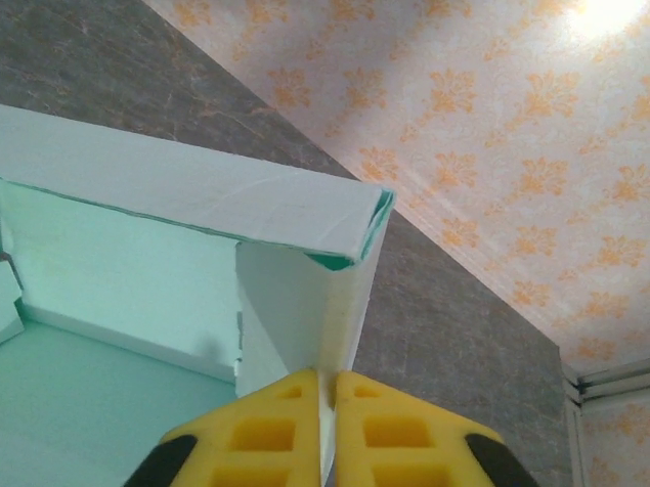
Let me know the depth of pixel x=519, y=45. Use cm. Answer in a sentence.

The camera is 37.3 cm from pixel x=519, y=45.

Estimate the distance from the camera to pixel x=72, y=238. Use cm. Answer in a sentence.

It's about 15.0 cm away.

For this image, is pixel x=150, y=301 less than 8 cm away from the camera? Reply YES or NO.

NO

Need depth of pixel x=372, y=316 from the camera. Use cm. Answer in a sentence.

I'd say 42.2 cm.

